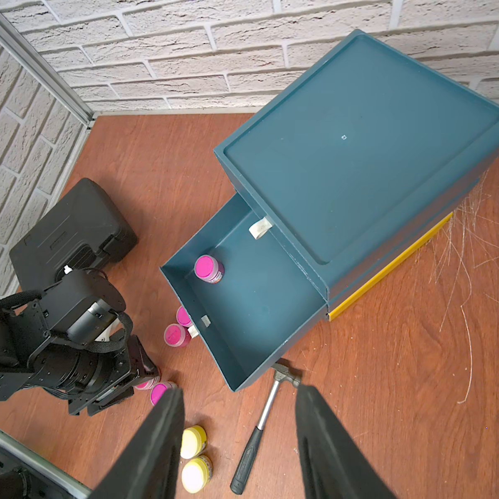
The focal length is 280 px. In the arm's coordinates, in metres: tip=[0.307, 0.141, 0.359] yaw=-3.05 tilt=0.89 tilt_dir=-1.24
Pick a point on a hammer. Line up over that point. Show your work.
Hammer: pixel (284, 375)
Where the gripper would land: (308, 379)
Gap right in the picture ≈ -0.034 m
Gap up in the picture ≈ 0.005 m
Picture right, in the arm's axes = (cos(yaw), sin(yaw)) = (cos(-3.05), sin(-3.05)) = (-0.996, -0.091)
Picture up, in the arm's axes = (-sin(yaw), cos(yaw)) = (0.091, -0.996)
Move = gap right * picture right + gap up * picture up = -0.034 * (-0.996, -0.091) + 0.005 * (0.091, -0.996) = (0.034, -0.002) m
Goal = tip + move = (0.307, 0.141) + (0.034, -0.002) = (0.341, 0.139) m
Distance to move = sqrt(0.034^2 + (-0.002)^2) = 0.034 m
Lined up already (within 0.02 m)? 0.034 >= 0.02, so no
